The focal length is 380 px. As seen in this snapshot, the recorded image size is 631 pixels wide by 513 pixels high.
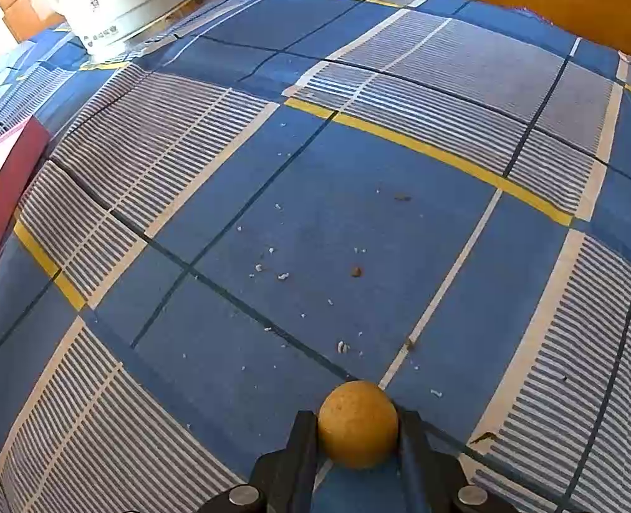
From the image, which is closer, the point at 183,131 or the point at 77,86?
the point at 183,131

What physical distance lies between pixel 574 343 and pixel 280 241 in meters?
0.12

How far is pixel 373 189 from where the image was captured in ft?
0.55

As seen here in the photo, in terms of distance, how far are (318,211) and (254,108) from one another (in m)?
0.09

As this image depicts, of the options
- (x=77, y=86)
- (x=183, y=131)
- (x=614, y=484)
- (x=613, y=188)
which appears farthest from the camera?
(x=77, y=86)

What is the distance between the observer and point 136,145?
0.730 ft

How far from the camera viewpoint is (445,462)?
82 mm

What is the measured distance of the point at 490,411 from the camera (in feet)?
0.37

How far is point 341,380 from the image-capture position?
0.419 ft

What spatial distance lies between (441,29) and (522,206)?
173 millimetres

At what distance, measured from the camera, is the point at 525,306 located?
128mm

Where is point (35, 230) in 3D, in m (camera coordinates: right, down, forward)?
(-0.171, -0.024, 0.189)

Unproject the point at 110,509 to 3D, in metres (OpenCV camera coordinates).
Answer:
(-0.087, 0.095, 0.113)

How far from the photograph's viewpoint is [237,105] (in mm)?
219

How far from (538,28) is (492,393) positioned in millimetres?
286

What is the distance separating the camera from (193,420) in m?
0.13

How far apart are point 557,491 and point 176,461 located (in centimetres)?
13.7

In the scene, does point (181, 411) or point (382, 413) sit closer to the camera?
point (382, 413)

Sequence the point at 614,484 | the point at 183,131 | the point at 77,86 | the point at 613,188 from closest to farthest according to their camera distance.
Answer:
the point at 614,484, the point at 613,188, the point at 183,131, the point at 77,86

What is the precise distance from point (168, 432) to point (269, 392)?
0.145ft

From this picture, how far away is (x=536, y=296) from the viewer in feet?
0.42

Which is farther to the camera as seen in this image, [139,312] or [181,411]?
[139,312]

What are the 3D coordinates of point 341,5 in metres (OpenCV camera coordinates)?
(0.015, -0.220, 0.281)
